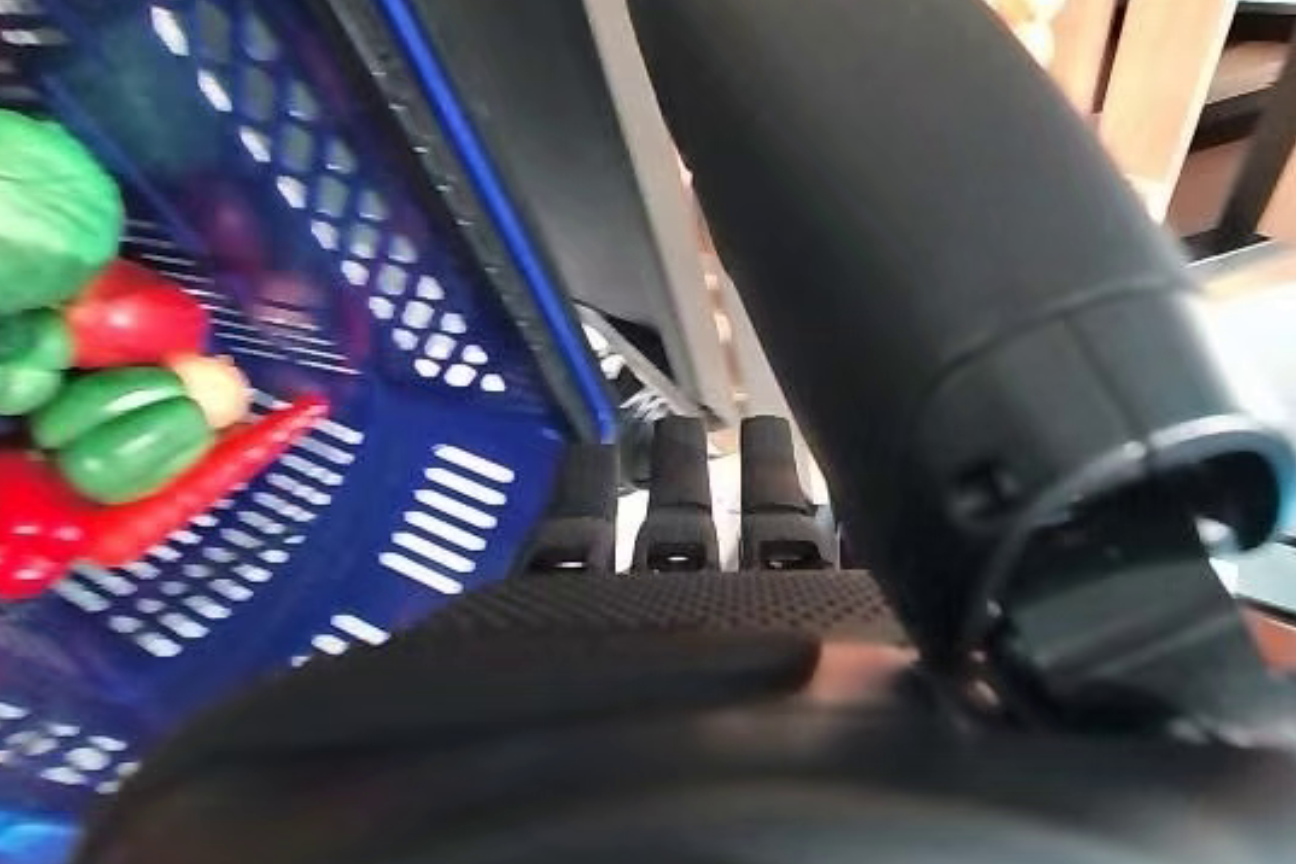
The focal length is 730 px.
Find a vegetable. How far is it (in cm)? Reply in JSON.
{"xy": [56, 206], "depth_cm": 34.7}
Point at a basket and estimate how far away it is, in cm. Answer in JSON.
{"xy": [346, 235], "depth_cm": 37.3}
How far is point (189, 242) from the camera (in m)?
0.427
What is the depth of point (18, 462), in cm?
39.3
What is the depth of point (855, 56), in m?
0.067
